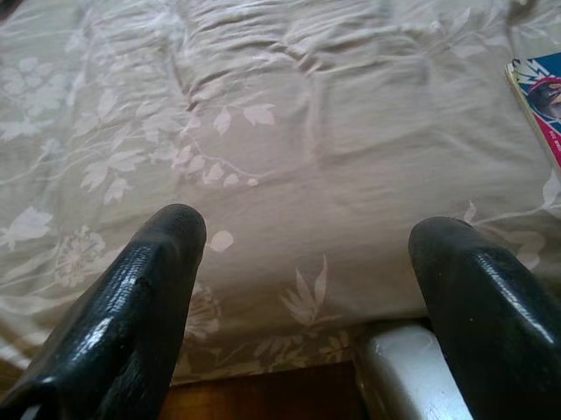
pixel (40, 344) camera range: 31.9 cm.
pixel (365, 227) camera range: 30.9 cm.
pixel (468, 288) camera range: 7.1 cm.
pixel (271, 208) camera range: 32.9 cm.
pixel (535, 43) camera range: 36.8 cm.
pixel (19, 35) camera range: 51.8 cm.
